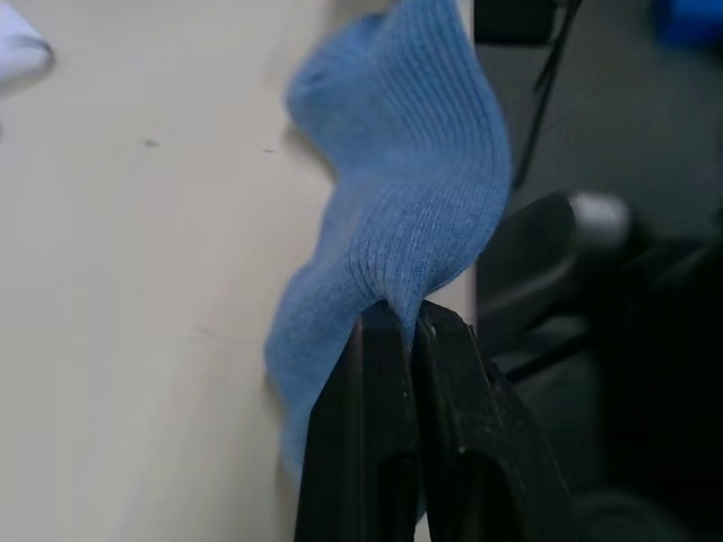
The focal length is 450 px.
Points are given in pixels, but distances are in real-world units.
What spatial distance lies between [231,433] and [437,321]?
93mm

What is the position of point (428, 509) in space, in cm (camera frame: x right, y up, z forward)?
(1.0, -3.4, 6.4)

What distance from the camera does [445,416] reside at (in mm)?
61

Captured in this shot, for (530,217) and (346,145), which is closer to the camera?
(346,145)

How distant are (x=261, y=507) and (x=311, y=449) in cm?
8.4

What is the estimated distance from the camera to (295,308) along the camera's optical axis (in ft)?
0.428

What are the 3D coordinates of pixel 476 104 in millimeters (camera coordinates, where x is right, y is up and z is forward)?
(32, 46, 124)

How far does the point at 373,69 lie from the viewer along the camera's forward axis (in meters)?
0.150

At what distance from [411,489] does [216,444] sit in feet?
0.323

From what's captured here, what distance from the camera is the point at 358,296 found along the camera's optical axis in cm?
9.9

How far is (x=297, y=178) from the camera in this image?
20.7cm

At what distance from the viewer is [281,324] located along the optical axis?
0.472 feet

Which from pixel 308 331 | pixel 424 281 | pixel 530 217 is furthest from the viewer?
pixel 530 217

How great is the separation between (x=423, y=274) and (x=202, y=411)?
95 mm

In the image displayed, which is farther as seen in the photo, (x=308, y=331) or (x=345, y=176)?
(x=345, y=176)

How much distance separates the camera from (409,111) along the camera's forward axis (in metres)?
0.138

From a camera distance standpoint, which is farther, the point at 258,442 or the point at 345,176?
the point at 345,176

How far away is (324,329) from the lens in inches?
4.56

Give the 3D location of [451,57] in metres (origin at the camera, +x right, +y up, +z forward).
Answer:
(0.025, 0.060, 0.124)

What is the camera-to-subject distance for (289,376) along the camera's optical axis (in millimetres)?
138

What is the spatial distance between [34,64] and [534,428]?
1.043 feet

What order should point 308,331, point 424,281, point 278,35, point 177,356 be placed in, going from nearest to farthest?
point 424,281 < point 308,331 < point 177,356 < point 278,35

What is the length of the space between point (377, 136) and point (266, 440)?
0.108 meters
